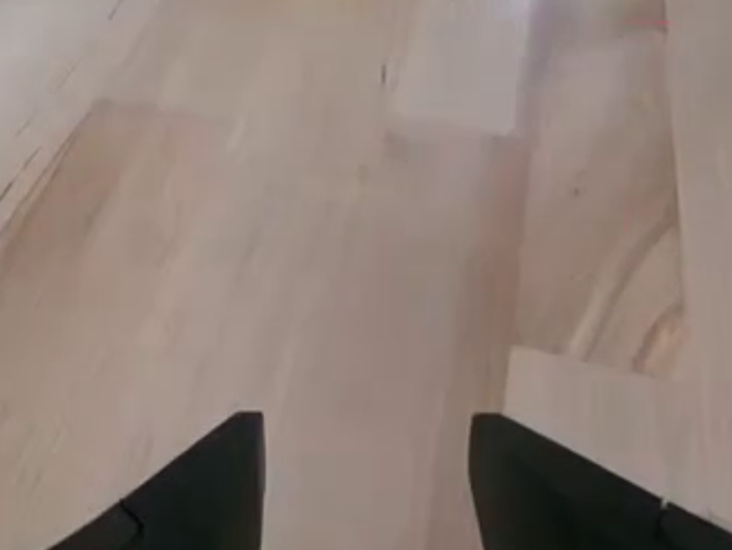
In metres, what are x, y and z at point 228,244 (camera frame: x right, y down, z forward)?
(-0.039, -0.008, 0.204)

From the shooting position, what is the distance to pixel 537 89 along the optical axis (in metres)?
0.260

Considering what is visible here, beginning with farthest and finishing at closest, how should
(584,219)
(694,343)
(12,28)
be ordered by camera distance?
(12,28)
(584,219)
(694,343)

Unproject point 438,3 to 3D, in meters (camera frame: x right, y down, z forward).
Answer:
(0.026, -0.102, 0.286)

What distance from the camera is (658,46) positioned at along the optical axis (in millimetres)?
283

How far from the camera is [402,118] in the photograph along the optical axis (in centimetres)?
24.4

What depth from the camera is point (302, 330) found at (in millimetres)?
190

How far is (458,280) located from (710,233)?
0.082 m

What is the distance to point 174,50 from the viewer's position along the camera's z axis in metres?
0.253

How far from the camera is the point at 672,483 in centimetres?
17.6

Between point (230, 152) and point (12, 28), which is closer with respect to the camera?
point (230, 152)

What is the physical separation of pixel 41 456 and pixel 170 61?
0.145 m

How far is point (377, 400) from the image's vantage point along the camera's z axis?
7.07 inches

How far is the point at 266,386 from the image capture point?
17.8cm

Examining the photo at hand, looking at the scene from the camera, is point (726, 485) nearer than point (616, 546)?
No

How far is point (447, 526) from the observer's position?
6.39 inches

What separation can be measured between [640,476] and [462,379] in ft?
0.155

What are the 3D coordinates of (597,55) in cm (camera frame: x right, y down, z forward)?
(8.3, -7.9, 27.6)

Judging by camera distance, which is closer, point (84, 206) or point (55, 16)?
point (84, 206)

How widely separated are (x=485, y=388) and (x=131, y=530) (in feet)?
0.425

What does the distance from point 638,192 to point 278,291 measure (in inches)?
4.64

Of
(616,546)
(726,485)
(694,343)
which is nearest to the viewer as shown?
(616,546)

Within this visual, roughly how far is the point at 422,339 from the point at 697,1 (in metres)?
0.203
